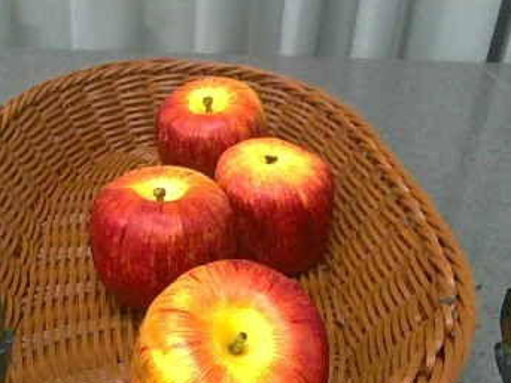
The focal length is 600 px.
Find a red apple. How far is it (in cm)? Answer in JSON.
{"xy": [276, 185], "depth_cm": 29.8}
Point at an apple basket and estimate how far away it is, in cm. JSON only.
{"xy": [2, 227], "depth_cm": 32.1}
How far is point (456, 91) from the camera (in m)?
0.60
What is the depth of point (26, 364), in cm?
26.2
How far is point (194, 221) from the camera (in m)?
0.26
